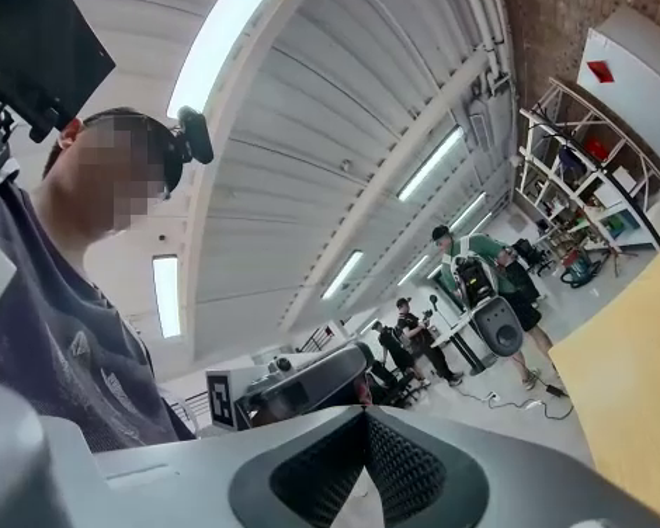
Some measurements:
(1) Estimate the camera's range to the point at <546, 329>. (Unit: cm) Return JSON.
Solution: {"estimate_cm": 180.0}
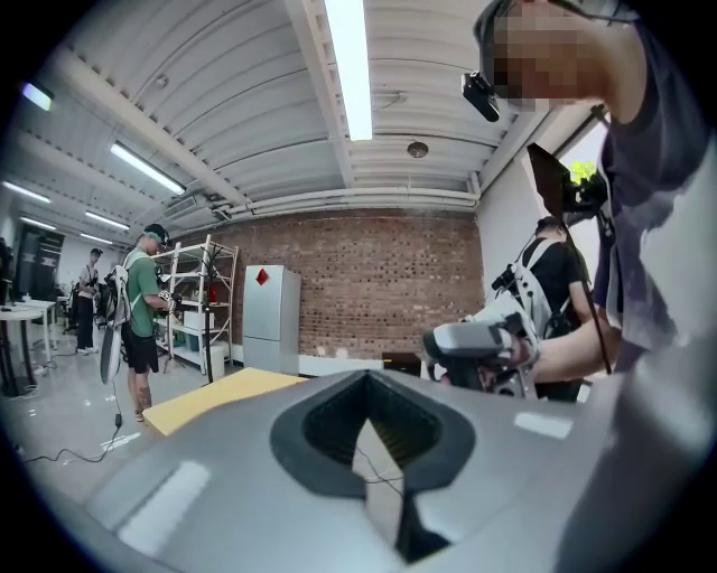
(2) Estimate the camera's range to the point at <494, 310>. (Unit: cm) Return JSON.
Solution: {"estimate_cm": 19.6}
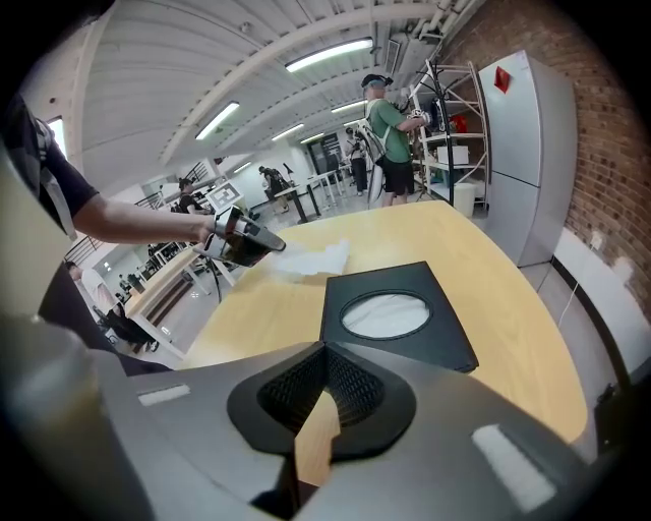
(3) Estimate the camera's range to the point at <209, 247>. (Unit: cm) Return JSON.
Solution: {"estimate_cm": 25.2}
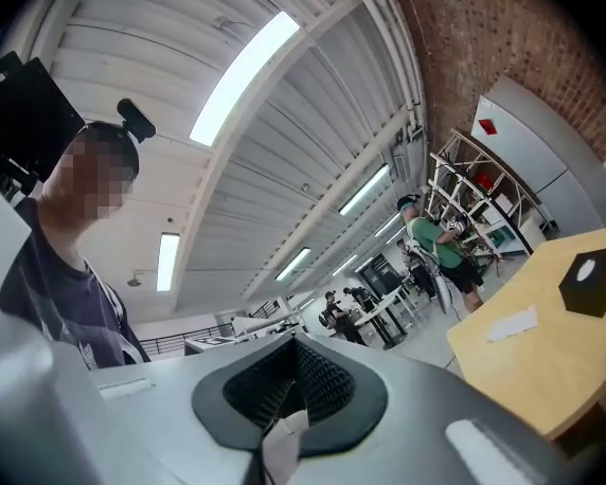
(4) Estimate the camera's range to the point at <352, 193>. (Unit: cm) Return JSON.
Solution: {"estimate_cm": 330.6}
